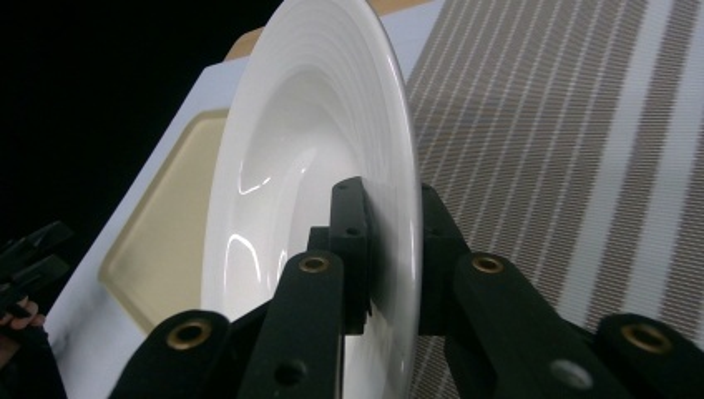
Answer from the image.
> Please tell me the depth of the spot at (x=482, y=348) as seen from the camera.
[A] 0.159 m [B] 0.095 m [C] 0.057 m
C
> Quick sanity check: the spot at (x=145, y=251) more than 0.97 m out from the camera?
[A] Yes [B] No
B
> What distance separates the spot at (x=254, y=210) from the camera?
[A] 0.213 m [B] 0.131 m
A
